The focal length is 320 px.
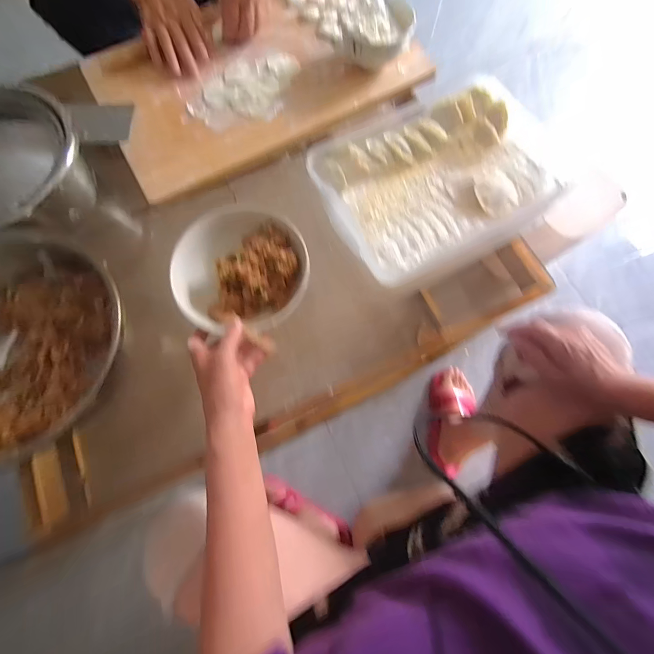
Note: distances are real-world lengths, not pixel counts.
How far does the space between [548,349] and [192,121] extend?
656 mm

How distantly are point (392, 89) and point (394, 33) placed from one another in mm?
84

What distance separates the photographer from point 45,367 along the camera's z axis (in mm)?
435

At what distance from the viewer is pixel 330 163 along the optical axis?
1.435 feet

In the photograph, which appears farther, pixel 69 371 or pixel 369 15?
pixel 369 15

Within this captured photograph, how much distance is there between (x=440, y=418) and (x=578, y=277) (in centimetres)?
61.5

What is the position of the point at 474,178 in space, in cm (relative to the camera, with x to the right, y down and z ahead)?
(20.0, -20.2, 44.0)

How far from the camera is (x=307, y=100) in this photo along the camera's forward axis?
0.575 metres

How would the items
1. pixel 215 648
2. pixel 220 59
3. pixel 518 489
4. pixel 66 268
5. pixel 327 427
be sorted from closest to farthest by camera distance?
pixel 215 648, pixel 518 489, pixel 66 268, pixel 220 59, pixel 327 427

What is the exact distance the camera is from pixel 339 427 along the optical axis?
837mm

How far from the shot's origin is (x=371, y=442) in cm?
82.8

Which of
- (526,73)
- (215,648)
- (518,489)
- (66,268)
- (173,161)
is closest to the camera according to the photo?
(215,648)

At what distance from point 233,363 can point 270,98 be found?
19.69 inches

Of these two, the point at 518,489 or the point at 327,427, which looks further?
the point at 327,427

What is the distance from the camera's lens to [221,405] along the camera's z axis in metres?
0.334

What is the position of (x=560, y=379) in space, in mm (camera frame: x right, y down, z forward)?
(280, 63, 386)

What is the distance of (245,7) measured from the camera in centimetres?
56.7

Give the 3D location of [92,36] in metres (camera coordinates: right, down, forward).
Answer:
(-0.486, -0.601, 0.668)

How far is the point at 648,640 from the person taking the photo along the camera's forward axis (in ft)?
0.508

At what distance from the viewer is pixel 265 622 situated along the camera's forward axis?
0.287m

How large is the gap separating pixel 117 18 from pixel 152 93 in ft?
0.841

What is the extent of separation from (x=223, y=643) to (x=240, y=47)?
2.828 feet

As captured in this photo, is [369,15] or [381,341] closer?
[369,15]
